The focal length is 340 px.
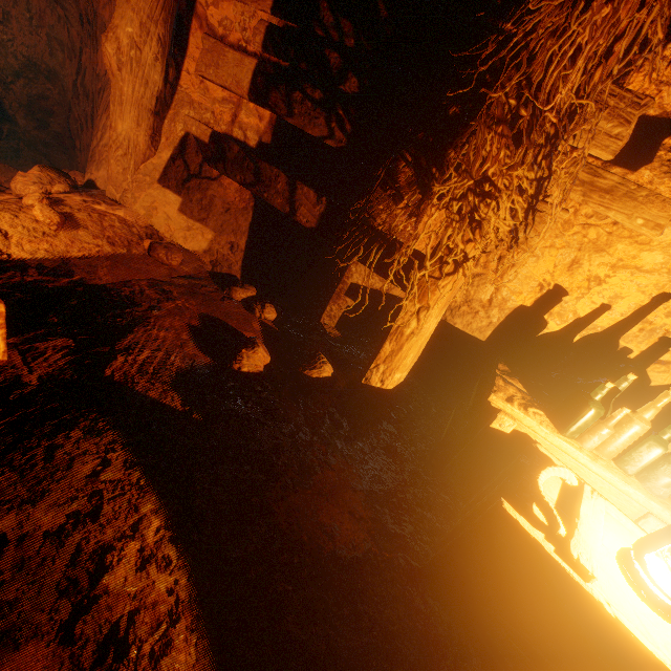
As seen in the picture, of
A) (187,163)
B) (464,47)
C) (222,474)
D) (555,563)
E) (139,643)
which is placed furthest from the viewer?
(187,163)

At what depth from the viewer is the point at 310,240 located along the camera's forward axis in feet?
9.16

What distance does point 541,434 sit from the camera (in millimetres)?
1717

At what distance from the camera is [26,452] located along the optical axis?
1191mm

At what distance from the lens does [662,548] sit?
45.6 inches

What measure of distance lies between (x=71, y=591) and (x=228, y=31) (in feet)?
10.6

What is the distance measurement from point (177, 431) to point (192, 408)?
161 millimetres

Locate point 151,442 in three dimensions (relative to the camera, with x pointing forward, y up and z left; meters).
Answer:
(1.39, -0.45, 0.76)

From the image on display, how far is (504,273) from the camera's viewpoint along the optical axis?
2207mm

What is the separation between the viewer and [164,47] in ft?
7.68

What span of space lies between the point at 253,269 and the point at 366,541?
7.48 ft

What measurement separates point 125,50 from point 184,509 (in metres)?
2.89

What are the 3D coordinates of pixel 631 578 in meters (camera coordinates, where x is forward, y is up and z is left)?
(1.20, -0.87, -1.06)

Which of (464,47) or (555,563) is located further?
(464,47)

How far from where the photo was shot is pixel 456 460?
1.95 m

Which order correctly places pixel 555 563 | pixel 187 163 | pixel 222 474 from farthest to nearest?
pixel 187 163 > pixel 222 474 > pixel 555 563

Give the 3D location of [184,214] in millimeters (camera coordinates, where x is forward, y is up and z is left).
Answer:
(2723, 983, 1229)

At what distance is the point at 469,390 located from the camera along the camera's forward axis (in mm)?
2648

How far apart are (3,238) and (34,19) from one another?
4.08 meters

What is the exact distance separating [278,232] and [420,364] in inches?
64.7

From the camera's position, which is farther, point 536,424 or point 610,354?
point 610,354

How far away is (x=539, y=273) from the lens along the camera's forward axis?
6.95ft

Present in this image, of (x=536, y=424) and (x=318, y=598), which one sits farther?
(x=536, y=424)
